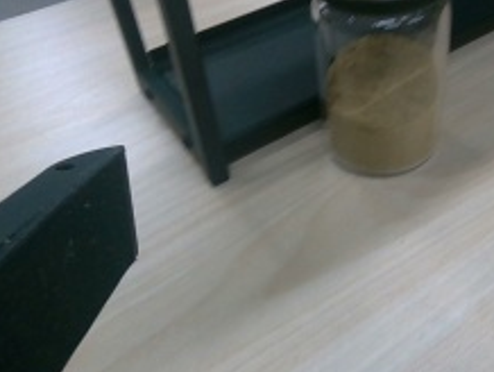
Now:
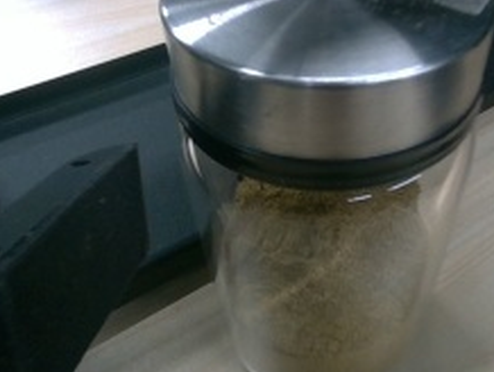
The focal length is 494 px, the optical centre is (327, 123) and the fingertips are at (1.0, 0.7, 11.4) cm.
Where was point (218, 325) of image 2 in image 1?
[321, 151]
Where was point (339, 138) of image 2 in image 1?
out of view
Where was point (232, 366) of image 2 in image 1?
[332, 167]
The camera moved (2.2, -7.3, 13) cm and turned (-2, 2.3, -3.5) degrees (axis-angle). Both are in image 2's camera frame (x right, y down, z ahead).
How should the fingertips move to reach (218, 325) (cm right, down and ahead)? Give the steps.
In image 1: (321, 151)
Lens distortion: small
With the camera's turn undone = (321, 151) rotated by (2, -2.3, 3.5) degrees = (300, 133)
Parallax in y = 133 − 325 = -192 px
Pixels from centre = 133 − 123 = 10 px
Depth = (focal length × move down − pixels from centre × move ahead) / parallax = (494 × (-7.3) − 10 × 13) / (-192) = (-3606.2 − 130) / (-192) = -3736.2 / (-192) = 19.5 cm
Right of the camera = (x − centre x) × depth / focal length = (218 − 327) × 19.5 / 494 = -4.3 cm
Down from the camera = (y − centre y) × depth / focal length = (325 − 123) × 19.5 / 494 = 8.0 cm
From the fingertips = (right, down, depth) − fingertips = (-4.3, 8.0, 19.5) − (1.0, 0.7, 11.4) = (-5.3, 7.3, 8.1) cm
Is that point where the fingertips would close? no
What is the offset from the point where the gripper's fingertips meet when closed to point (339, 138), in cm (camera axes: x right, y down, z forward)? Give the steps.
In image 1: out of view, so can't triangulate
Estimated depth ≈ 9.4 cm
Right of the camera = (x − centre x) × depth / focal length = (339 − 327) × 9.4 / 494 = 0.2 cm
Down from the camera = (y − centre y) × depth / focal length = (138 − 123) × 9.4 / 494 = 0.3 cm
From the fingertips = (right, down, depth) − fingertips = (0.2, 0.3, 9.4) − (1.0, 0.7, 11.4) = (-0.8, -0.4, -2.0) cm
Is that point where the fingertips would close? maybe
